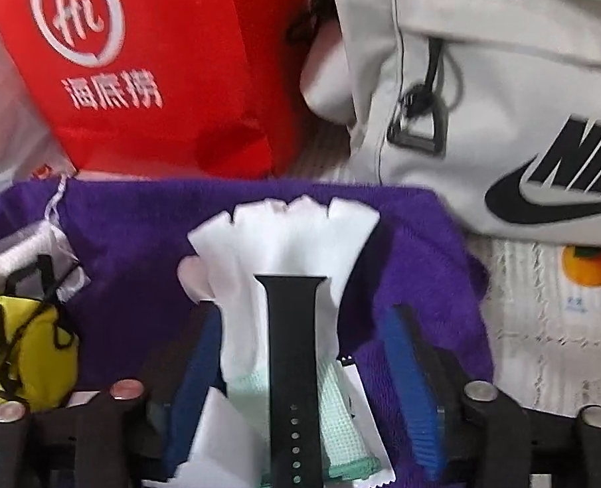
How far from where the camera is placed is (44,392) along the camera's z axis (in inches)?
7.53

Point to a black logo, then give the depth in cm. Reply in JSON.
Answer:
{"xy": [584, 157], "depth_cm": 17.2}

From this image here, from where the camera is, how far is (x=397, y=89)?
208 mm

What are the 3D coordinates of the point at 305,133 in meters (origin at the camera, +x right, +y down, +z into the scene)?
(0.004, -0.085, 0.309)

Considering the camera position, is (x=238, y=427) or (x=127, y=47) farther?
(x=127, y=47)

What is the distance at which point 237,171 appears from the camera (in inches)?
11.04

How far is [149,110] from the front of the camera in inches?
10.06

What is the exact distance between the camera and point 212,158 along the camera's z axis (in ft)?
0.905

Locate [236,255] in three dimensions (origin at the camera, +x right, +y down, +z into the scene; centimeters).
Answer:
(-3.1, 0.6, 19.7)

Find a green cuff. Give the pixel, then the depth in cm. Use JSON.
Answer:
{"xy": [351, 433], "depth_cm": 15.2}

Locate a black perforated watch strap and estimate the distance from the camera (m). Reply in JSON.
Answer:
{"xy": [295, 407], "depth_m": 0.160}

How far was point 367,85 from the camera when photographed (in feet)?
0.728

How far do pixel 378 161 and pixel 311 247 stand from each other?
0.075 meters

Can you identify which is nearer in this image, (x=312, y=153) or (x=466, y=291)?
(x=466, y=291)

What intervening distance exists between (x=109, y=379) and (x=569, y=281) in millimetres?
283

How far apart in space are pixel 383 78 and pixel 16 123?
0.331 m

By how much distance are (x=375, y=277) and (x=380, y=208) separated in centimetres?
4.0

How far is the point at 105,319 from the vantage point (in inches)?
9.44

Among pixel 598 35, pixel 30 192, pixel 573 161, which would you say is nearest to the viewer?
pixel 598 35

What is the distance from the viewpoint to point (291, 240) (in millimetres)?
191
